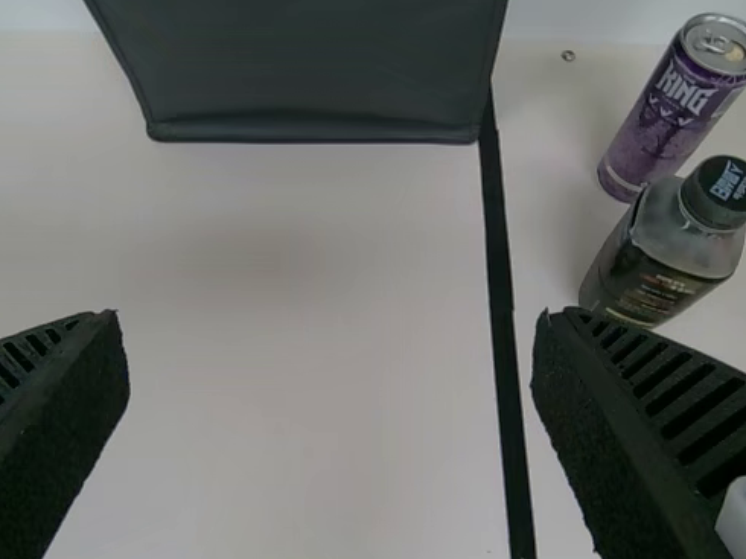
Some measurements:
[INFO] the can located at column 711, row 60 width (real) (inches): 2.1
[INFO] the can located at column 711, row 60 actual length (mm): 156
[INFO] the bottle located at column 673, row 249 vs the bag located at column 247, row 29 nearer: bottle
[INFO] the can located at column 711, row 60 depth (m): 0.382
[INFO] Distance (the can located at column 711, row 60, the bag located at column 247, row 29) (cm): 31.0
